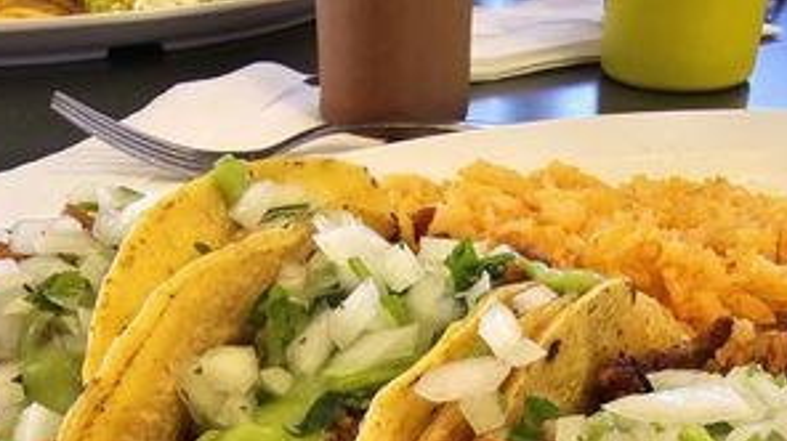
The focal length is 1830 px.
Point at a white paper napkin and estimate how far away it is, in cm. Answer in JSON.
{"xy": [211, 128], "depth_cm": 51.4}
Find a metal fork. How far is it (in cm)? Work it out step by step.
Location: (206, 160)
Edges: (51, 107), (466, 128)
Apparent span = sqrt((466 - 51)^2 + (128 - 107)^2) = 416 px
Real span: about 10.7 cm
Depth = focal length * real span / apparent span = 1830 * 10.7 / 416 = 47.1 cm
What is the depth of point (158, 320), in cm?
33.2
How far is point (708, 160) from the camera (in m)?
0.491
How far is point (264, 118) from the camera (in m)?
0.523
